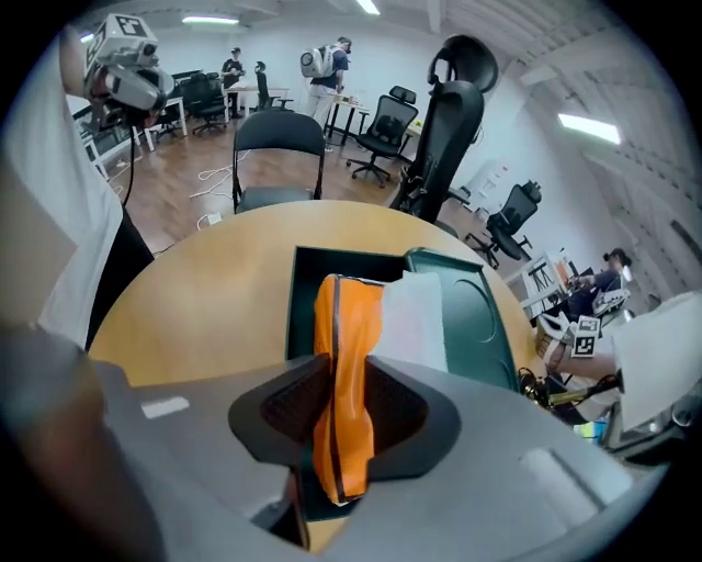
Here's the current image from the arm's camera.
- I'm trying to tell which is farther from the camera, the spot at pixel [404, 173] or the open dark green box near [297, 302]. Answer in a sentence.
- Checking the spot at pixel [404, 173] against the open dark green box near [297, 302], the farther from the camera turns out to be the spot at pixel [404, 173].
- What's the distance from my viewpoint to the spot at pixel [468, 304]? (Unit: cm) Answer in a sentence.
- The camera sees the spot at pixel [468, 304] at a depth of 17.1 cm.
- how much behind the spot at pixel [199, 330] is the spot at pixel [298, 218]
(Unit: cm) Answer in a sentence.
- The spot at pixel [298, 218] sits deeper in the scene than the spot at pixel [199, 330], by 12.4 cm.
- What's the as-the-crow-flies distance from the open dark green box near [297, 302] to the spot at pixel [483, 229]? (Unit: cm) Answer in a sentence.
- Taking depth into account, the open dark green box near [297, 302] and the spot at pixel [483, 229] are 359.8 cm apart.
- Report the point-to-point distance between the spot at pixel [199, 330] and the spot at pixel [404, 173]. (Unit: cm) Answer in a sentence.
- The distance from the spot at pixel [199, 330] to the spot at pixel [404, 173] is 71.2 cm.
- Along the viewing direction, how far away is the spot at pixel [441, 256]? (Unit: cm) Answer in a sentence.
- Seen from the camera, the spot at pixel [441, 256] lies at a depth of 19.0 cm.
- Tell me how far into the scene the spot at pixel [289, 285] sits, measured from the camera. (Unit: cm) Answer in a sentence.
- The z-distance from the camera to the spot at pixel [289, 285] is 19.9 cm.
- How far is the spot at pixel [483, 229] from me, looking through this camera? (Unit: cm) Answer in a sentence.
- The depth at the spot at pixel [483, 229] is 253.7 cm.
